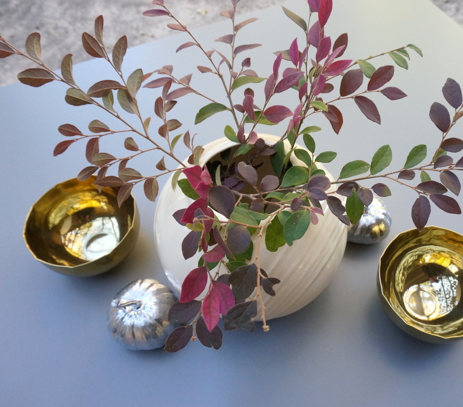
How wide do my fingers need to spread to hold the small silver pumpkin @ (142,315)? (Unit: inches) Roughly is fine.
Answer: around 3 in
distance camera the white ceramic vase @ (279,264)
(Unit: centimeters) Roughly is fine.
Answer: around 66 cm
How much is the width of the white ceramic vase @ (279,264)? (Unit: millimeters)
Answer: around 194 mm
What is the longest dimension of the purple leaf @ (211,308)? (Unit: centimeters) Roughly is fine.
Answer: around 4 cm
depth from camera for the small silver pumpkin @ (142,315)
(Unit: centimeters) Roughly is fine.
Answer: around 75 cm
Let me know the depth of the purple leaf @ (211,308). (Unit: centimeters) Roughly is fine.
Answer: around 53 cm
